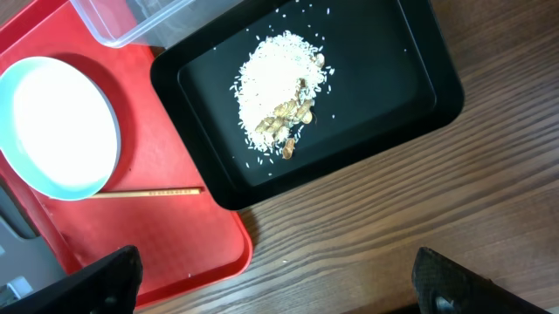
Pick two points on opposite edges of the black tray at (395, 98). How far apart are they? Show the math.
Physical size ~ 27.0 cm
Edges: (178, 131), (437, 25)
Size in pixels = sqrt((437 - 178)**2 + (131 - 25)**2) = 280 px
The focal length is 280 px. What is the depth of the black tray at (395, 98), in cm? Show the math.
Depth = focal length * physical size / size in pixels = 280 * 27.0 / 280 = 27.0 cm
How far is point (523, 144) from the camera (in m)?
0.284
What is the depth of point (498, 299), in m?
0.061
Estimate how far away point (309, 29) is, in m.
0.292
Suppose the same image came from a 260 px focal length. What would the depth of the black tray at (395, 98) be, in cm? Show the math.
Depth = focal length * physical size / size in pixels = 260 * 27.0 / 280 = 25.1 cm
